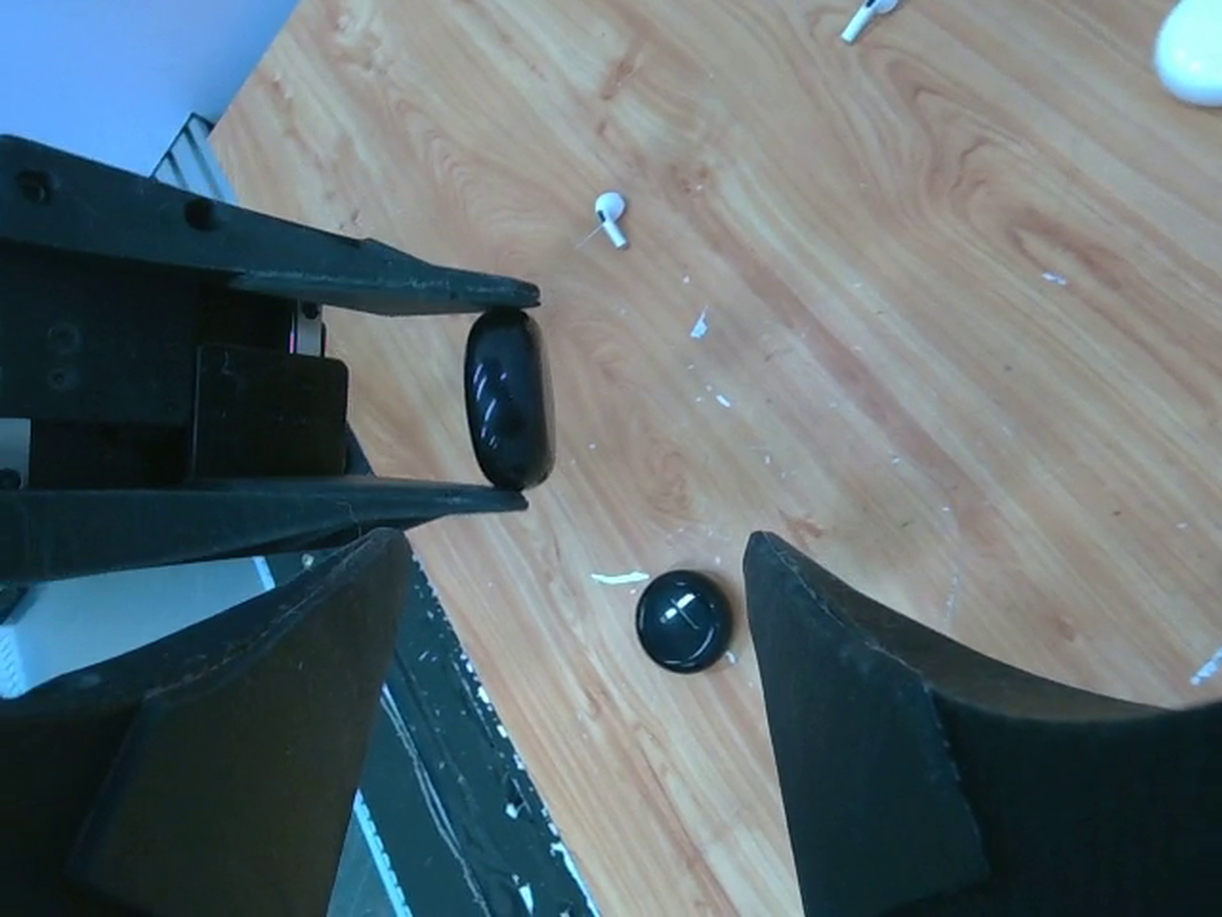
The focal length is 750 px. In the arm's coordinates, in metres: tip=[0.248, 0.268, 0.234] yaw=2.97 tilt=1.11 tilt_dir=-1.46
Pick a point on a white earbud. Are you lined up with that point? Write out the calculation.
White earbud: at (608, 209)
Where the gripper would land if lowered straight down: (827, 569)
Error right in the picture ≈ -0.107 m
Error up in the picture ≈ 0.199 m
Picture right, in the arm's axes = (cos(yaw), sin(yaw)) = (cos(2.97), sin(2.97)) = (-0.985, 0.171)
Picture up, in the arm's axes = (-sin(yaw), cos(yaw)) = (-0.171, -0.985)
Move = error right × picture right + error up × picture up = -0.107 × (-0.985, 0.171) + 0.199 × (-0.171, -0.985) = (0.071, -0.214) m
New position = tip + move = (0.248, 0.268) + (0.071, -0.214) = (0.319, 0.054) m
Distance to move = √(0.071² + (-0.214)²) = 0.225 m
Lined up (within 0.02 m)? 0.225 ≥ 0.02, so no
